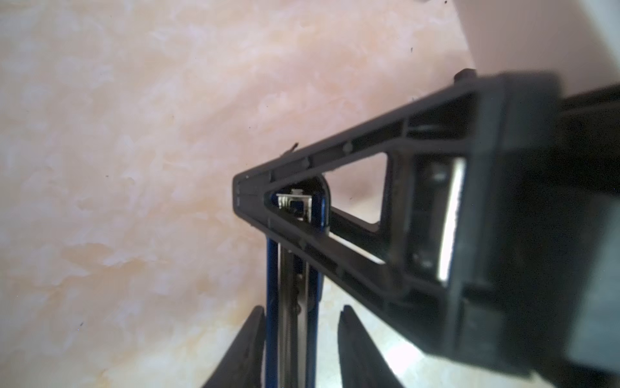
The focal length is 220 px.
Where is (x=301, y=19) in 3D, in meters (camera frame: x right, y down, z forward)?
(-0.001, -0.142, 0.189)

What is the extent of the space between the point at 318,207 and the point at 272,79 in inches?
4.99

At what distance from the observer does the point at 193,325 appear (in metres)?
0.139

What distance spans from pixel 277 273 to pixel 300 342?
3.1 centimetres

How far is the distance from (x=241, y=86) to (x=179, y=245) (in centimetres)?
11.9

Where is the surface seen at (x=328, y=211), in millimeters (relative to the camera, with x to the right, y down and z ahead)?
(11, 8, 95)

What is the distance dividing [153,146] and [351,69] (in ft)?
0.548

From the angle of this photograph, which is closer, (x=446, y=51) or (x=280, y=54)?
(x=280, y=54)

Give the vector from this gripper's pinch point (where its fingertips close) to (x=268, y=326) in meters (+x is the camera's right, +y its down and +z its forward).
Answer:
(-0.014, 0.004, 0.002)

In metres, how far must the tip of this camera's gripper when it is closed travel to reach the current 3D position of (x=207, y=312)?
0.079

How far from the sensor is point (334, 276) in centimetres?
7.0

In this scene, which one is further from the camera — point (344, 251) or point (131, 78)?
point (131, 78)

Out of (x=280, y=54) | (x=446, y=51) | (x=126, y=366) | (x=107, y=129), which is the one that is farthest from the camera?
(x=446, y=51)

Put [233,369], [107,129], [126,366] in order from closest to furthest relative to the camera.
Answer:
1. [233,369]
2. [126,366]
3. [107,129]

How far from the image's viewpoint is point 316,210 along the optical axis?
0.095m

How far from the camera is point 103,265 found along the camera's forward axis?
13.8 centimetres

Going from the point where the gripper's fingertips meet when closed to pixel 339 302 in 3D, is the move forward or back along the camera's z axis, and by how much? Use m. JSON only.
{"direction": "forward", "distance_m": 0.058}

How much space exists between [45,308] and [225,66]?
7.47 inches

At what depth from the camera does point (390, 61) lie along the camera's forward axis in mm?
193

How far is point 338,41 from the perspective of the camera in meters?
0.190

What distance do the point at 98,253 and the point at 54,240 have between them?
1.09 inches

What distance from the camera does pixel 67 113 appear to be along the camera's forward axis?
151 millimetres

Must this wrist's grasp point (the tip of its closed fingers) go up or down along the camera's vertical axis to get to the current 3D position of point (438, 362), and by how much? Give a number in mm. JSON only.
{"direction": "down", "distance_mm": 61}

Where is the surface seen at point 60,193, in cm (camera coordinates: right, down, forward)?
(-15.9, 0.0, 14.2)

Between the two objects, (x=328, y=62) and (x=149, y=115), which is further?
(x=328, y=62)

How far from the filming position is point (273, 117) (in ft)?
0.557

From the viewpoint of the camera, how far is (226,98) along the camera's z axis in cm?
16.8
